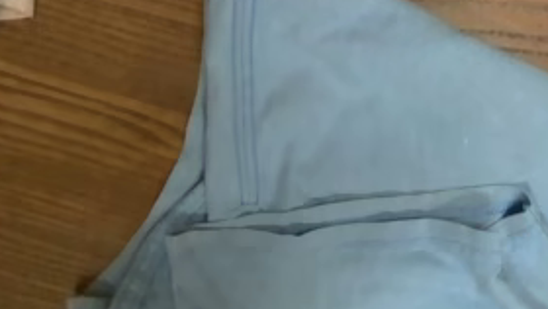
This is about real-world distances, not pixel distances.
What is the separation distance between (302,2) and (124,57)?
0.088 metres

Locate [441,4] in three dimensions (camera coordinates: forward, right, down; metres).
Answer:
(0.299, 0.080, -0.072)

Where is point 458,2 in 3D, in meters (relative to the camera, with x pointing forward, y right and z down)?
(0.299, 0.089, -0.073)

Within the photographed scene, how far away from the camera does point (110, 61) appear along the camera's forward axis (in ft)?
1.002

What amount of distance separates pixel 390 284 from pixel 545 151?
97 mm

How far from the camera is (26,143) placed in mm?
310

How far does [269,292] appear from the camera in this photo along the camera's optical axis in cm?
30.4

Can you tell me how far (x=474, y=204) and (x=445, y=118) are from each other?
44 millimetres

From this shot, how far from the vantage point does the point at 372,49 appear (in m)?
0.289

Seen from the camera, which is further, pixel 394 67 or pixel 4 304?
pixel 4 304

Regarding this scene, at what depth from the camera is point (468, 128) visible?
29.4cm

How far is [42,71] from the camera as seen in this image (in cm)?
30.7

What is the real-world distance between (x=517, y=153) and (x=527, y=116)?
0.060 ft

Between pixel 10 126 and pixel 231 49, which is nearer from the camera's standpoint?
pixel 231 49

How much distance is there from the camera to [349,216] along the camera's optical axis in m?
0.300

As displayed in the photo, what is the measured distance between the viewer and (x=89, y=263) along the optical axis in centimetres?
31.4

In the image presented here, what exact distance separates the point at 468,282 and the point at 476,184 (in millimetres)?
47

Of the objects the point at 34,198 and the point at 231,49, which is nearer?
the point at 231,49

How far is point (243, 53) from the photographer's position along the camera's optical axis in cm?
28.7

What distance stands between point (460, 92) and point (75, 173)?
0.185 metres

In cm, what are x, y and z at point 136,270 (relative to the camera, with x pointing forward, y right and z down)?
(30.5, -6.4, 5.5)
